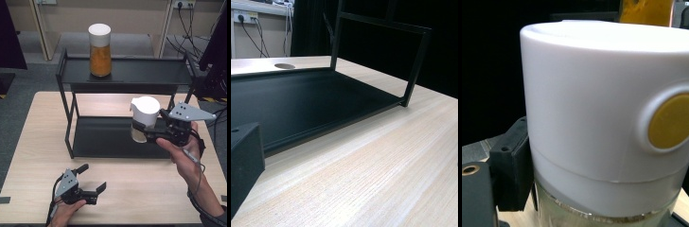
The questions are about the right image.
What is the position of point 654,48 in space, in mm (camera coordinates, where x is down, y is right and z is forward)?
(-14, 17, 45)

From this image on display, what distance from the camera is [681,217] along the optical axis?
0.383 metres

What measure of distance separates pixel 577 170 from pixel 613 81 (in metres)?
0.029

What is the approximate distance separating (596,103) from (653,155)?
0.90 inches

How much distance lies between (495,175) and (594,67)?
52mm

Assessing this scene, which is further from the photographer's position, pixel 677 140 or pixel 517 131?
pixel 517 131

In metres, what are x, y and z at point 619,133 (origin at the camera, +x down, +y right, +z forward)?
(0.005, 0.011, 0.053)

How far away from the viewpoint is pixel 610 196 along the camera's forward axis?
0.206ft

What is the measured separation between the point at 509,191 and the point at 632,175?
0.045 metres

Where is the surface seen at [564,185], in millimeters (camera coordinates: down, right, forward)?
(23, -3, 67)

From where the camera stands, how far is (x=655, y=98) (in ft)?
0.159

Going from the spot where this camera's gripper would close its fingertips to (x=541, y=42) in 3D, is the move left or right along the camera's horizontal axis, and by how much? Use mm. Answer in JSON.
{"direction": "left", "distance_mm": 22}

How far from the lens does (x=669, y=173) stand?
0.209ft

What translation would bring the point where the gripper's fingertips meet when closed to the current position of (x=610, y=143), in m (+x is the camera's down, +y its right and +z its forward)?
(0.001, -0.004, -0.057)

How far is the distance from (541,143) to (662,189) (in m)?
0.043

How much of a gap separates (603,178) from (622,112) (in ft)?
0.072

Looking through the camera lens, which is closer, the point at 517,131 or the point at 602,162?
the point at 602,162

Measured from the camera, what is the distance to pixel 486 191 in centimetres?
5.9

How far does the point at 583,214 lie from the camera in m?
0.069

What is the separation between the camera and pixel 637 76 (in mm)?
46

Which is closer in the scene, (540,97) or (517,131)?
(540,97)

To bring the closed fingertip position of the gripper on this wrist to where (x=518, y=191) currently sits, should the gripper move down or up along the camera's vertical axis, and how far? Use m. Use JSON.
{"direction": "down", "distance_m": 0.022}

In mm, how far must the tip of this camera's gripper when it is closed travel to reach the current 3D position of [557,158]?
53

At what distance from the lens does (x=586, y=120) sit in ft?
0.175

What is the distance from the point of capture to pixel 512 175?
73 millimetres
